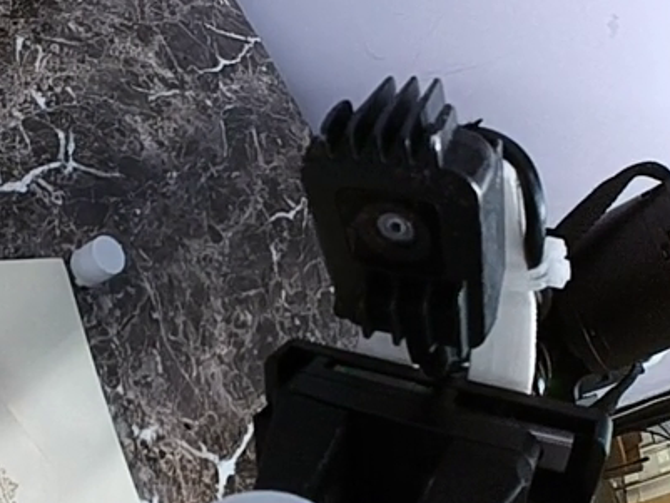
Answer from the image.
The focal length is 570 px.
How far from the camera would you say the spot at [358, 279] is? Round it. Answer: The distance from the camera to the spot at [358, 279] comes out to 13 cm.
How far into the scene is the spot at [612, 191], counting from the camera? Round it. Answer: From the viewpoint of this photo, the spot at [612, 191] is 22 cm away.
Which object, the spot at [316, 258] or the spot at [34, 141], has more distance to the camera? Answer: Given the spot at [316, 258] and the spot at [34, 141], the farther one from the lens is the spot at [316, 258].
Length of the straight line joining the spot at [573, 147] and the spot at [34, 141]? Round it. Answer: A string stretched from the spot at [573, 147] to the spot at [34, 141] would measure 61 cm.
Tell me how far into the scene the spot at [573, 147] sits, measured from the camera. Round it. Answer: The distance from the camera to the spot at [573, 147] is 67 cm.
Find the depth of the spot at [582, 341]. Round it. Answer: The estimated depth of the spot at [582, 341] from the camera is 19 cm.
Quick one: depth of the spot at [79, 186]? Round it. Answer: The camera depth at the spot at [79, 186] is 33 cm.
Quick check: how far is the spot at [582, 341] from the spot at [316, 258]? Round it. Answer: Measured in 3D, the distance from the spot at [582, 341] to the spot at [316, 258] is 39 cm.
